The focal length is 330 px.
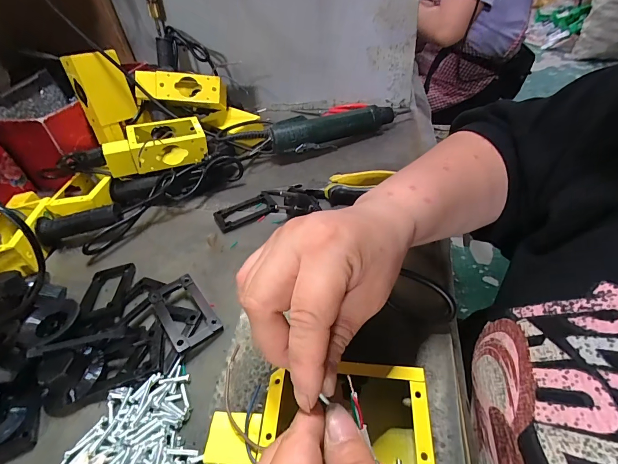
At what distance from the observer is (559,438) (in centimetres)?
17.7

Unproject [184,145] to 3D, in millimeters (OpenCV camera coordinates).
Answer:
(-173, -122, 456)

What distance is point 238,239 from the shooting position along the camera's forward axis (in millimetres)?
389

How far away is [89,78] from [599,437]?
0.628 m

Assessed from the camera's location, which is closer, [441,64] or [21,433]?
[21,433]

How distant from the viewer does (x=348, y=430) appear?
16.1 centimetres

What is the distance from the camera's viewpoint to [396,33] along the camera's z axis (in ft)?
1.847

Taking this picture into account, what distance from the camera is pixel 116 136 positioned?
0.509 meters

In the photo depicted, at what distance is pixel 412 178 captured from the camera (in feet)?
0.811

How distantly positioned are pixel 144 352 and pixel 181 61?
55.7 centimetres

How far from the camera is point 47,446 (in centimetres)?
25.0

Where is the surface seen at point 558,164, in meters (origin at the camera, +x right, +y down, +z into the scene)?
(0.186, -0.050, 0.241)

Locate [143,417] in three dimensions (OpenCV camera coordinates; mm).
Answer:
(-118, 132, 248)

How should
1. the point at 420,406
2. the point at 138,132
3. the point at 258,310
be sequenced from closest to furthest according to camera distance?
the point at 258,310 < the point at 420,406 < the point at 138,132

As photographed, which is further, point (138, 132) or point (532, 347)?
point (138, 132)

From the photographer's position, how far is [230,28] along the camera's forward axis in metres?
0.564

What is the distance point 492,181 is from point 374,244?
0.166 metres

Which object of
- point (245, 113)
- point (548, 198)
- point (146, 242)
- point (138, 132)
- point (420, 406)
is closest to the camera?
point (420, 406)

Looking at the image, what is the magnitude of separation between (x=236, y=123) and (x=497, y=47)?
96.9cm

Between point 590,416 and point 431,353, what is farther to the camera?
point 431,353

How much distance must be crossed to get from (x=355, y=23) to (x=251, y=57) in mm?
200

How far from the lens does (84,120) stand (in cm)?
51.0

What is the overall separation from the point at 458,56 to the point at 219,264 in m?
1.080
